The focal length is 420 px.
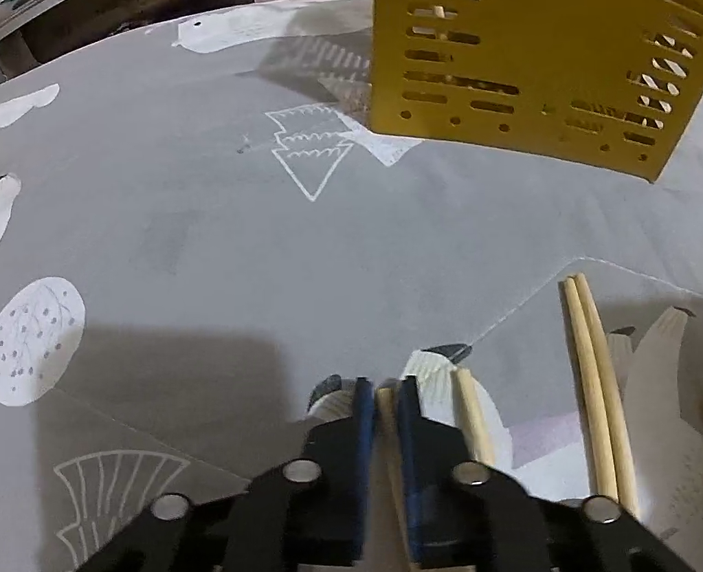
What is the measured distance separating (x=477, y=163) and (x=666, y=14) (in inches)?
4.32

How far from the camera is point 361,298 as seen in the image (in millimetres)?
143

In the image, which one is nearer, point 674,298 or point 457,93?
point 674,298

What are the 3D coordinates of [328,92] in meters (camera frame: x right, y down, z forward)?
(-0.013, -0.099, 0.203)

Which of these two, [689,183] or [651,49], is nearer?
[651,49]

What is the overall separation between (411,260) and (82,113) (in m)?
0.23

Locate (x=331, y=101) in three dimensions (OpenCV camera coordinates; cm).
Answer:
(-1.1, -9.2, 19.9)

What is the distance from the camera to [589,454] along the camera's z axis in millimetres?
110

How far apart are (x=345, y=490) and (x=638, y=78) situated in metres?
0.19

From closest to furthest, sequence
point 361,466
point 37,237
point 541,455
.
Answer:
1. point 361,466
2. point 541,455
3. point 37,237

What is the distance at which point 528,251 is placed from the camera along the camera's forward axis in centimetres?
15.1

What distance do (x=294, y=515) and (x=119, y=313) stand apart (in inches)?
4.29

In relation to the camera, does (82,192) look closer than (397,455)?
No

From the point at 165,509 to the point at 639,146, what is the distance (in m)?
0.22

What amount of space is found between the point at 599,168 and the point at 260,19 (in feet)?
0.78

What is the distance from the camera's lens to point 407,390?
11.3cm

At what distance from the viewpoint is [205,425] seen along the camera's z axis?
0.401 ft

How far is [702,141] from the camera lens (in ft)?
0.62

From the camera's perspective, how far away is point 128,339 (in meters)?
0.14

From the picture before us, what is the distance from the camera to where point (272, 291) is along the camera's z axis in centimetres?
14.6

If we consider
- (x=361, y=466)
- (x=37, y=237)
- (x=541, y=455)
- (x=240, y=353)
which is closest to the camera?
(x=361, y=466)

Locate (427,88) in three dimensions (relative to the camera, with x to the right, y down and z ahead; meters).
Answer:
(0.031, -0.084, 0.165)

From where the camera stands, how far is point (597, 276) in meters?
0.14
